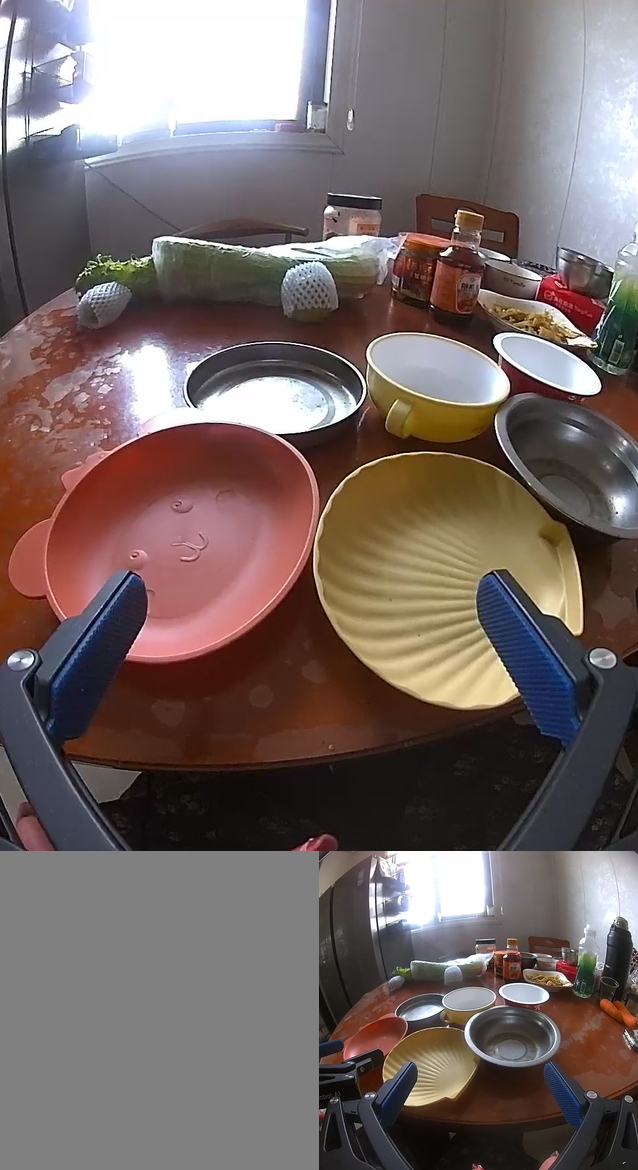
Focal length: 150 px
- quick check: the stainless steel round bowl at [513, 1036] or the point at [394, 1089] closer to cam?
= point at [394, 1089]
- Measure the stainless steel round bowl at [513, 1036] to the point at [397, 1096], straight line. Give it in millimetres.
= 225
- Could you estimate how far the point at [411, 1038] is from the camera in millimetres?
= 241
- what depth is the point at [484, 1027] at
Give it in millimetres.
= 259
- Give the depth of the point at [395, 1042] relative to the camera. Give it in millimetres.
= 270
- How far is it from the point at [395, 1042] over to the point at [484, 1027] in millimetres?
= 182
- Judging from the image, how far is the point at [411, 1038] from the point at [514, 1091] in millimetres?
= 186
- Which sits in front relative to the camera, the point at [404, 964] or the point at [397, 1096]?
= point at [397, 1096]
